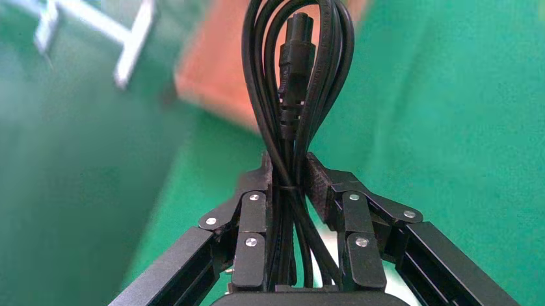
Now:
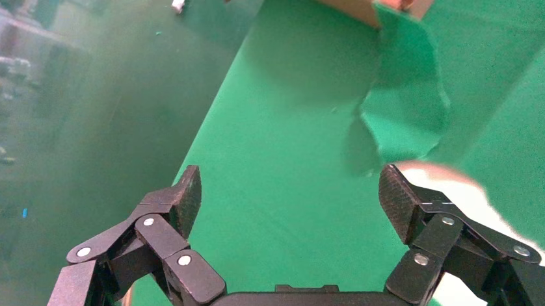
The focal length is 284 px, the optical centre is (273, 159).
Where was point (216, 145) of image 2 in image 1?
[173, 232]
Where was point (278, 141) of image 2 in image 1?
hidden
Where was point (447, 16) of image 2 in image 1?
[329, 137]
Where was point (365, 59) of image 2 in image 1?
hidden
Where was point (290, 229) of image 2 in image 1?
hidden
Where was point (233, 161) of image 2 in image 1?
hidden
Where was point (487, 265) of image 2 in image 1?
on the gripper
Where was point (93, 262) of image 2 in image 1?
on the gripper
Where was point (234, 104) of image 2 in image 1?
[186, 197]
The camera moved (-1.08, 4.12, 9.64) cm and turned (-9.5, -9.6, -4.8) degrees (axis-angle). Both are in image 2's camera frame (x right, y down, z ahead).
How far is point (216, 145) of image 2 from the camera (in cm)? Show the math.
Match in image 1: (173, 232)
Lens distortion: small
With the camera's turn undone = (173, 232) rotated by (9.5, 9.6, 4.8) degrees = (222, 175)
Disparity in y = 175 − 145 = 30 px
Pixels from centre = 175 − 159 = 16 px
Depth = (focal length × move down − pixels from centre × move ahead) ÷ disparity = (284 × 4.12 − 16 × 9.64) ÷ 30 = (1170.08 − 154.24) ÷ 30 = 1015.84 ÷ 30 = 33.9 cm
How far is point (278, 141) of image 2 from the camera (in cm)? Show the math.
Match in image 1: hidden, so can't triangulate
Estimated depth ≈ 29.5 cm
